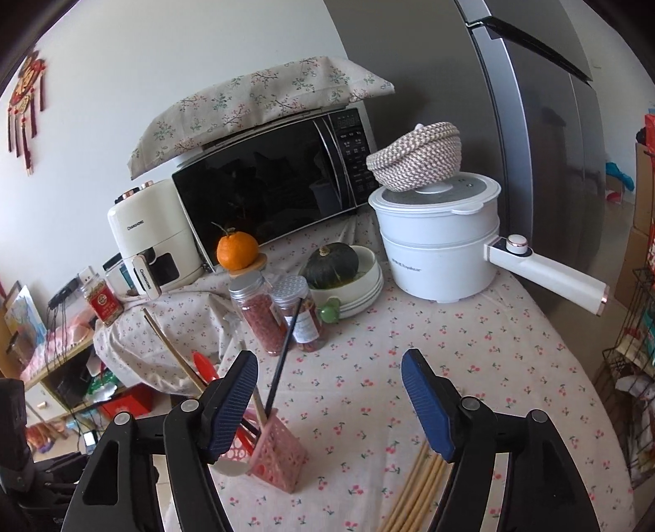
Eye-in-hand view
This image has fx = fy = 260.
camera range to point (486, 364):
0.279 m
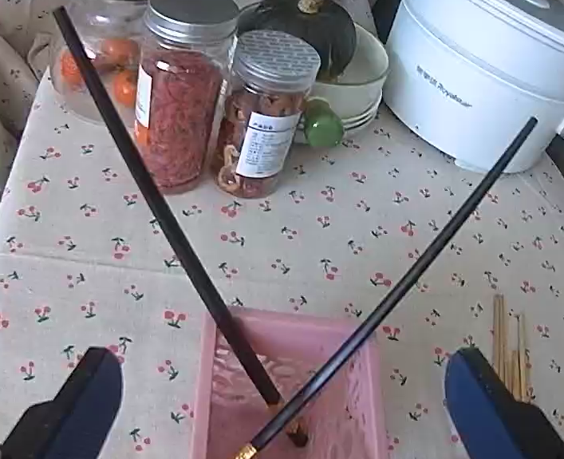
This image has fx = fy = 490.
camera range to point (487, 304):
0.374 m
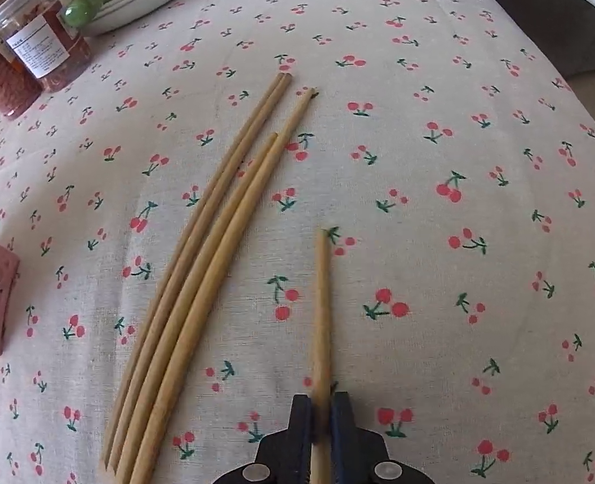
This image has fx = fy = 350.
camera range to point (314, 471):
0.106 m
